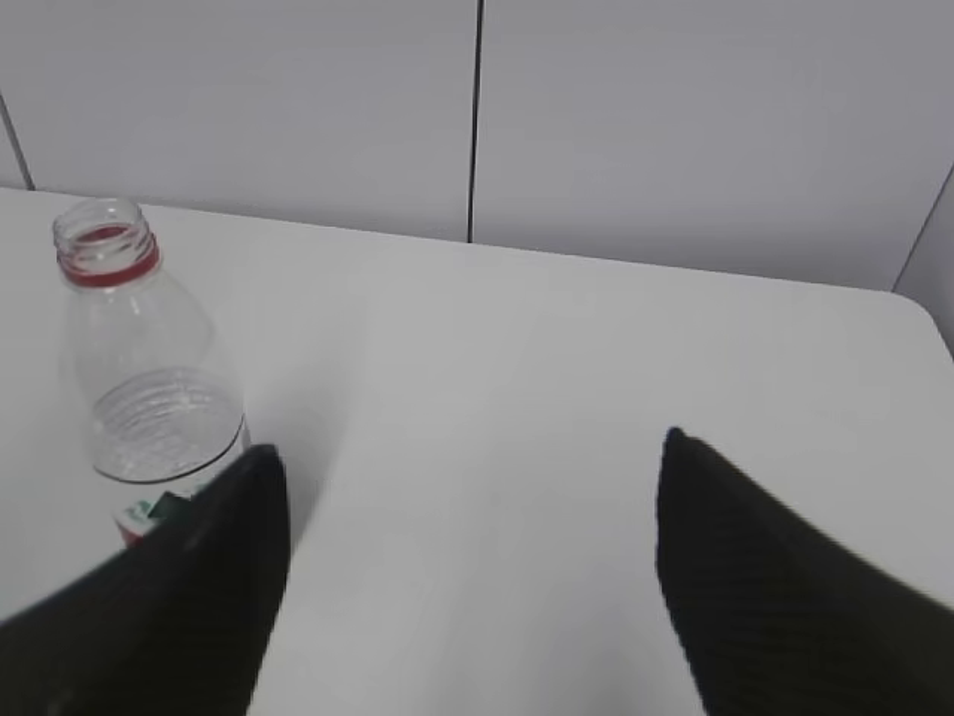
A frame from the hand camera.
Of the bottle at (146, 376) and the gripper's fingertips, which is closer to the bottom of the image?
the gripper's fingertips
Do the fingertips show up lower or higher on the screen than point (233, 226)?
lower
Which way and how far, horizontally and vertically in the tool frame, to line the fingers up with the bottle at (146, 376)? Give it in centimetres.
11.5 to the left / 5.2 down
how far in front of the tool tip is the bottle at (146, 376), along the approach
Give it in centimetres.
13.8
